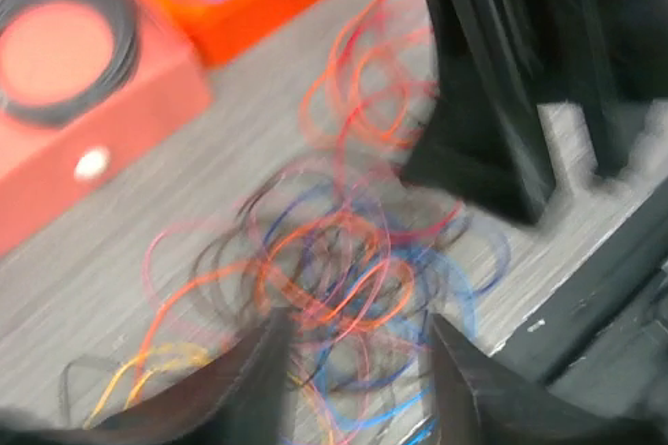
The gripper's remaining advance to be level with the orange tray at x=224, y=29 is 10.4 inches.
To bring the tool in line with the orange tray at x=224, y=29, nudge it left.
